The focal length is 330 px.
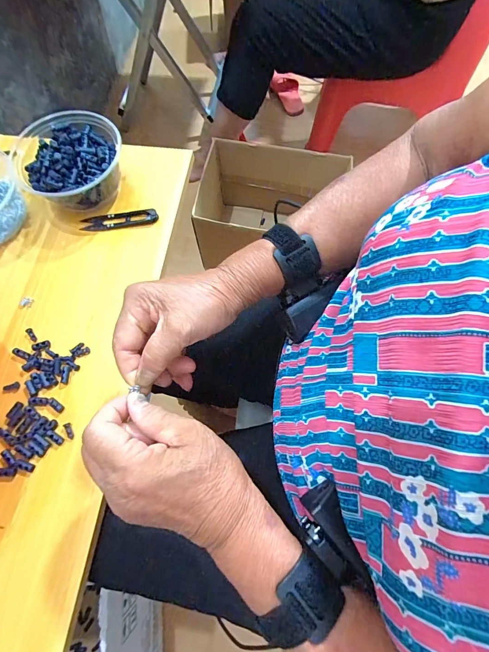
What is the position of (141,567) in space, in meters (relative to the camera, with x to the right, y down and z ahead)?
(-0.104, 0.244, 0.326)

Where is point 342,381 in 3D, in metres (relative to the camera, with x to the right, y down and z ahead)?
(0.068, 0.039, 0.226)

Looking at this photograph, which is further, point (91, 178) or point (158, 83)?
point (158, 83)

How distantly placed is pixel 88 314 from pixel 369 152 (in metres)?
1.09

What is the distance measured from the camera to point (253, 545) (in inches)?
8.13

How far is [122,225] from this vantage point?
425mm

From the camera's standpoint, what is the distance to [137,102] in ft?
4.06

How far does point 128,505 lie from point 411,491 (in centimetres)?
16.4

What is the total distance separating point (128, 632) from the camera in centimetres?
52.3

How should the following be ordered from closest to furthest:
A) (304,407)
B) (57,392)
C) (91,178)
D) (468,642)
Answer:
(468,642)
(304,407)
(57,392)
(91,178)

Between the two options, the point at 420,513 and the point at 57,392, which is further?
the point at 57,392

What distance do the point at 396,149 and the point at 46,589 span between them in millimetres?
493

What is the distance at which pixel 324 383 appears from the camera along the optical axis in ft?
0.80

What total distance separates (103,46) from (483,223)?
4.896 feet

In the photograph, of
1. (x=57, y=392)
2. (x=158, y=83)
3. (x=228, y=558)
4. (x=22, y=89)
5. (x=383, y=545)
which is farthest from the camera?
(x=158, y=83)

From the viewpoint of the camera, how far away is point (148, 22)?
850 mm

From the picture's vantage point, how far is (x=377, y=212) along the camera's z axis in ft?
0.88

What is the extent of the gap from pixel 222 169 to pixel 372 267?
0.80 meters

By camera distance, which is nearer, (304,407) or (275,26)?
(304,407)

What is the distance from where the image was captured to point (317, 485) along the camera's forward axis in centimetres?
25.7

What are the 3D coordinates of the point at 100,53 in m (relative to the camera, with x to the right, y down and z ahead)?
(-0.497, -0.941, 1.134)

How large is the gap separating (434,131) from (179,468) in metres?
0.30

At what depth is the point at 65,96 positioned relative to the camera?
101.8 centimetres
